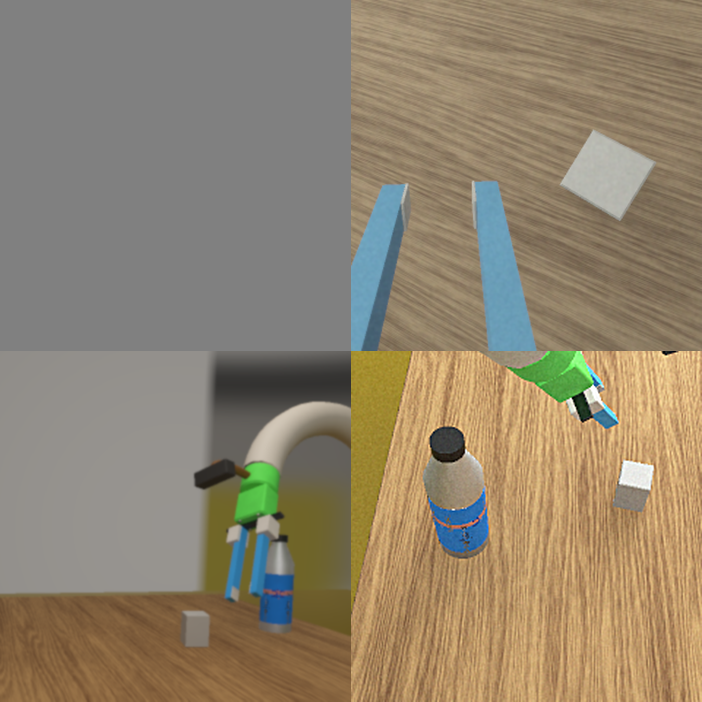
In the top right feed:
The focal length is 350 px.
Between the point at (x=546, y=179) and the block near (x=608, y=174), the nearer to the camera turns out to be the block near (x=608, y=174).
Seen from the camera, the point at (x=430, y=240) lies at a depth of 0.25 metres.
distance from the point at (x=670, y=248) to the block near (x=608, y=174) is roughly 0.07 metres
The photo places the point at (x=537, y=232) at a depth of 0.24 metres.
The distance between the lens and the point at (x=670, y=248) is 0.23 metres.
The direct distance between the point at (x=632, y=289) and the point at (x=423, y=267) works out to 0.14 metres.
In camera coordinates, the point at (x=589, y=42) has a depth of 0.24 metres.
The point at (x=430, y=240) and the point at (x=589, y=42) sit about 0.18 metres from each other.
